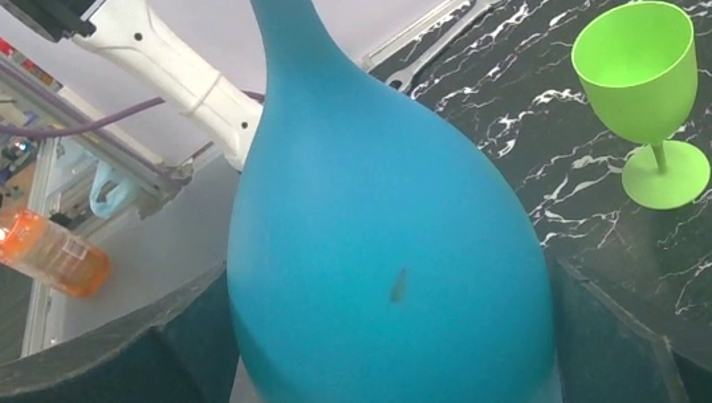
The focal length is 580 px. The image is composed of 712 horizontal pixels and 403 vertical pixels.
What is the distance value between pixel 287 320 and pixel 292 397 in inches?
0.75

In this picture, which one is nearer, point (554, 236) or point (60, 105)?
point (554, 236)

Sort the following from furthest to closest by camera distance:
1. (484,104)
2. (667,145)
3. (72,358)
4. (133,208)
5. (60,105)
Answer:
(133,208)
(60,105)
(484,104)
(667,145)
(72,358)

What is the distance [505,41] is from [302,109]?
26.26 inches

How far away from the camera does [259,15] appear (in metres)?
0.095

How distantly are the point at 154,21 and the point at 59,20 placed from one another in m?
0.074

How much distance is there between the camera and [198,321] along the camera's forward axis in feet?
0.379

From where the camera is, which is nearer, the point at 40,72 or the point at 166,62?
the point at 166,62

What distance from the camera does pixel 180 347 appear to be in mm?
106

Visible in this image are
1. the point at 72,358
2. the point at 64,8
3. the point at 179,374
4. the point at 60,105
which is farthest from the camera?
the point at 60,105

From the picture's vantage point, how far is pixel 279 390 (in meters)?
0.119

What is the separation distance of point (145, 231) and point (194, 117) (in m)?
0.423

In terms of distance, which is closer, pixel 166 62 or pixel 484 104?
pixel 166 62

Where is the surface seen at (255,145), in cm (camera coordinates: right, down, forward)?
(-1.9, -1.1, 11.1)

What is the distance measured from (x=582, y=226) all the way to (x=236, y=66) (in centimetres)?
58.6

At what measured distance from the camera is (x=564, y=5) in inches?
27.04

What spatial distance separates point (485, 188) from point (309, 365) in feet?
0.157

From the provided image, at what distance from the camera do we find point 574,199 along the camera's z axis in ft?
1.759

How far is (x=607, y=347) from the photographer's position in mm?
95

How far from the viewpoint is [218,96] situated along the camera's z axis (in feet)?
1.797

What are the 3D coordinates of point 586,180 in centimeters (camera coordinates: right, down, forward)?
(22.4, -2.0, 54.0)

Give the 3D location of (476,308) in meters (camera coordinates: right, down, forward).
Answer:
(0.023, 0.020, 0.106)

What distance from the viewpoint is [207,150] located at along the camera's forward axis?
0.945 meters
